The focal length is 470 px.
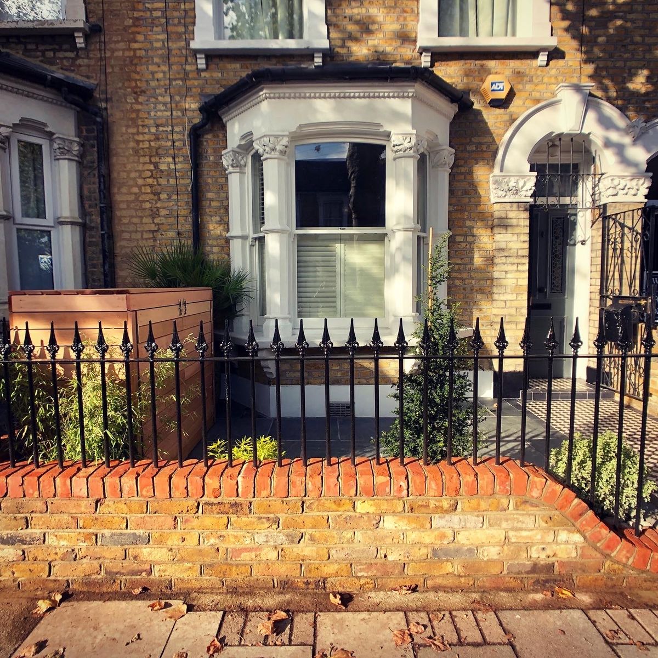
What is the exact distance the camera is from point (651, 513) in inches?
120

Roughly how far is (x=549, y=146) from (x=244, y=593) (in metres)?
6.66

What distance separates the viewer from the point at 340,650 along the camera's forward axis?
2.06 meters

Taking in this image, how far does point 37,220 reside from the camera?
5.95 metres

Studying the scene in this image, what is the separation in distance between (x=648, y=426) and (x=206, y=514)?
4.71 metres

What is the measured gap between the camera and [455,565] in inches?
97.9

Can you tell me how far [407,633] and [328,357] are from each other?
4.47 ft

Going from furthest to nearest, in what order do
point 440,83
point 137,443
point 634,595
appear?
point 440,83, point 137,443, point 634,595

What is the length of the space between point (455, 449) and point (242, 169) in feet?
14.8

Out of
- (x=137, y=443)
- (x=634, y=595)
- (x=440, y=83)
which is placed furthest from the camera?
(x=440, y=83)

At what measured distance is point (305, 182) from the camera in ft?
18.3

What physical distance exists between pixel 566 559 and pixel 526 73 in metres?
5.90

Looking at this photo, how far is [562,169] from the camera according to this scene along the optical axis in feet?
21.9

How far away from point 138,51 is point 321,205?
3.18 metres

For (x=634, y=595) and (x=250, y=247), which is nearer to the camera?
(x=634, y=595)

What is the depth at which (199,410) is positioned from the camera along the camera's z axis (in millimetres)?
4703

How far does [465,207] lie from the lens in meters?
6.15

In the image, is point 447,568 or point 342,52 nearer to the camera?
point 447,568

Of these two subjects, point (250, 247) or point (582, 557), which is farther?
point (250, 247)

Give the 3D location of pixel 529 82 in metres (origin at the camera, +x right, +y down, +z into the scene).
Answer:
(2.60, -3.19, 6.03)

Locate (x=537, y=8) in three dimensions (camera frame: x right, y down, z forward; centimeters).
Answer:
(264, -405, 589)

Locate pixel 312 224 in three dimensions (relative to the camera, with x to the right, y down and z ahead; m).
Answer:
(-0.19, -1.26, 5.61)

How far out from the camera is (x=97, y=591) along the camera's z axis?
2469 millimetres
